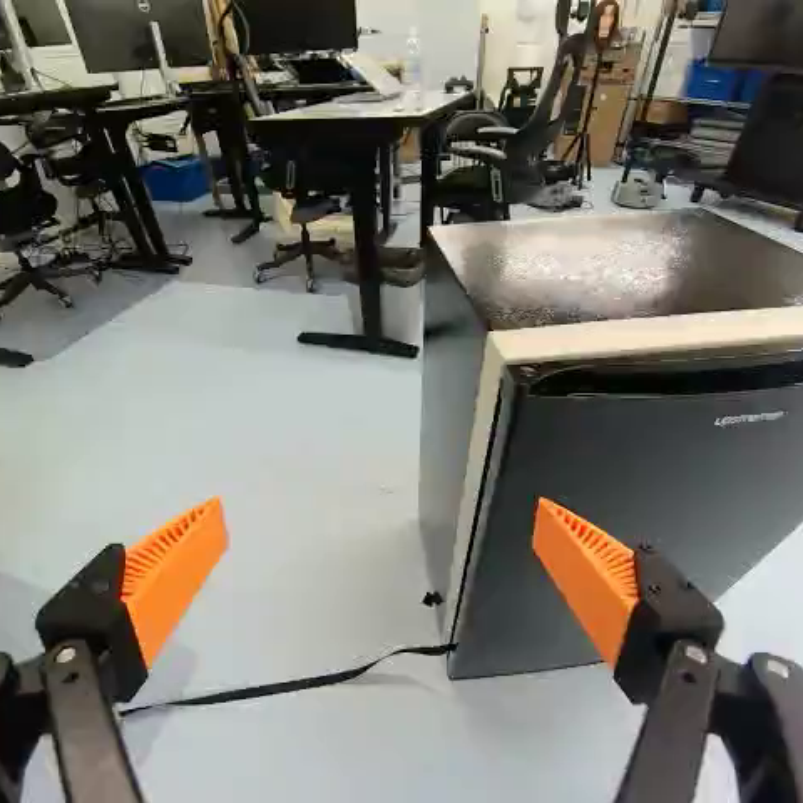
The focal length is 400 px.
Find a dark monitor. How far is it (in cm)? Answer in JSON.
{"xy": [271, 25], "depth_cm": 179.7}
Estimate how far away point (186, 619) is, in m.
0.962
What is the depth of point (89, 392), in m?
1.685
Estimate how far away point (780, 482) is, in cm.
46.0
